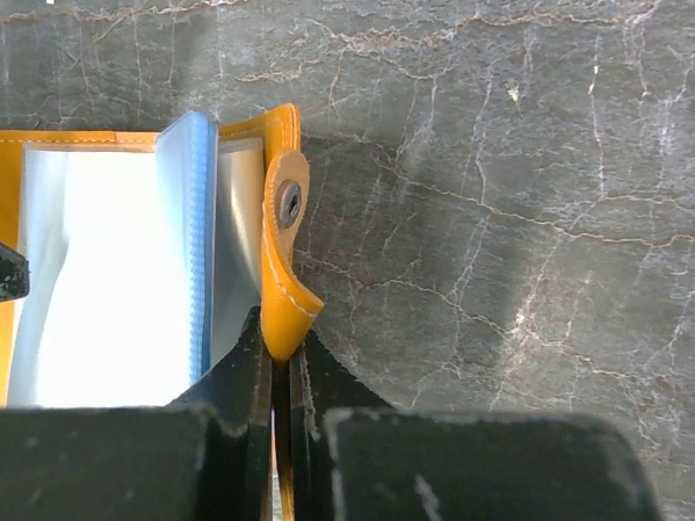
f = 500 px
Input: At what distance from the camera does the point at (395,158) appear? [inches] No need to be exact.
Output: 6 inches.
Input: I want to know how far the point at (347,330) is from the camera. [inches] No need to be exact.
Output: 6 inches.
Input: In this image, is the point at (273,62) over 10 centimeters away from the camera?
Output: Yep.
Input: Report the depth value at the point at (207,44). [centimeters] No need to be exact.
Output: 16 centimeters.
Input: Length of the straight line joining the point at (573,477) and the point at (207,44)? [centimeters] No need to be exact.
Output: 17 centimeters.
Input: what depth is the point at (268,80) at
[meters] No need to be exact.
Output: 0.16 meters.
